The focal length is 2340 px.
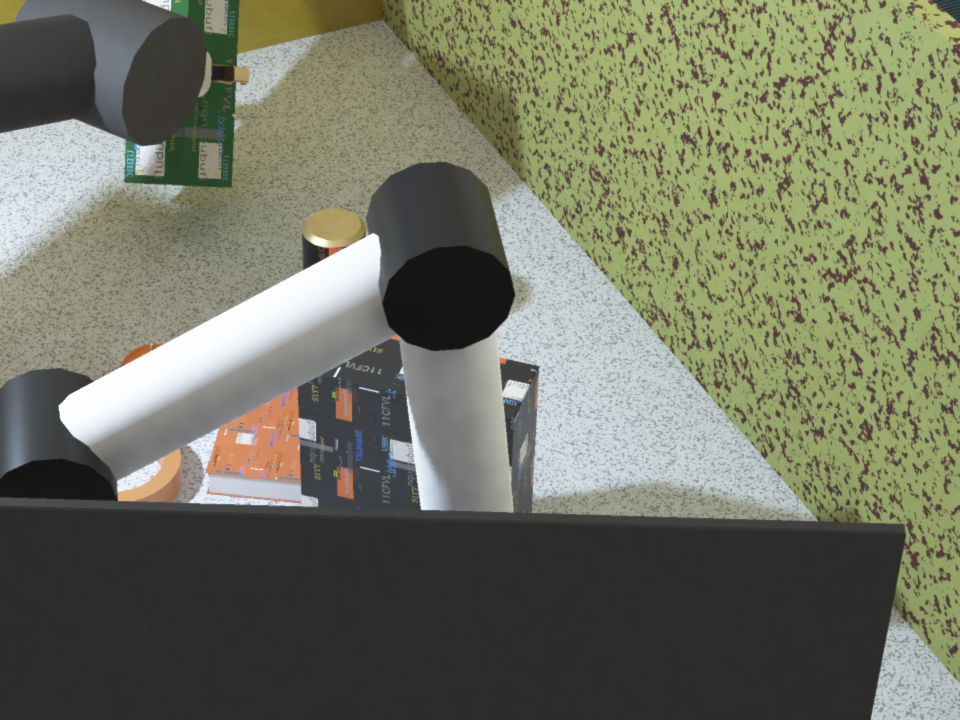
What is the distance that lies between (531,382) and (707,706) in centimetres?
45.6

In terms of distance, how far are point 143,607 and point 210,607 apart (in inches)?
1.38

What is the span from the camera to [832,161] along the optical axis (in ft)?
5.585

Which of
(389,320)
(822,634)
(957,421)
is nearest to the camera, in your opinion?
(822,634)

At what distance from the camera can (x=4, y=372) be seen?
199.0 centimetres

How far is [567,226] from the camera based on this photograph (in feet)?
7.086

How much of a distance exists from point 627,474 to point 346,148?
0.524 m

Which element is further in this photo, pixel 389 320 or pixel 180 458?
pixel 180 458

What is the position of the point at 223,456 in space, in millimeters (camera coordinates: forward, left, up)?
(1880, 206, -78)

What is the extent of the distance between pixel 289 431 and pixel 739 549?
77.9cm

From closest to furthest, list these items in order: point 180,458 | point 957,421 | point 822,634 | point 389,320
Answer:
point 822,634 < point 389,320 < point 957,421 < point 180,458

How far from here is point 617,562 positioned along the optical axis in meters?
1.189

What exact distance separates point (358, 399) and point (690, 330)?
414 mm

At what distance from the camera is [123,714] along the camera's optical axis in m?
1.269

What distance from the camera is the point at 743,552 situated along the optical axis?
3.880 feet

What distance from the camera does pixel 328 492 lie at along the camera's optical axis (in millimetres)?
1742

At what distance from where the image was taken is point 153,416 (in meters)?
1.377

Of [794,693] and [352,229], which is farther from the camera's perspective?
[352,229]

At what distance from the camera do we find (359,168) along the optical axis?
223.5 cm

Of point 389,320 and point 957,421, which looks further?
point 957,421

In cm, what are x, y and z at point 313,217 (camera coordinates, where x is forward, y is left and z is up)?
(194.6, 13.9, 11.9)

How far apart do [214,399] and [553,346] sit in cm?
69.7

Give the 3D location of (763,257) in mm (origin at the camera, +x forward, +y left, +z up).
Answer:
(1836, -223, 80)
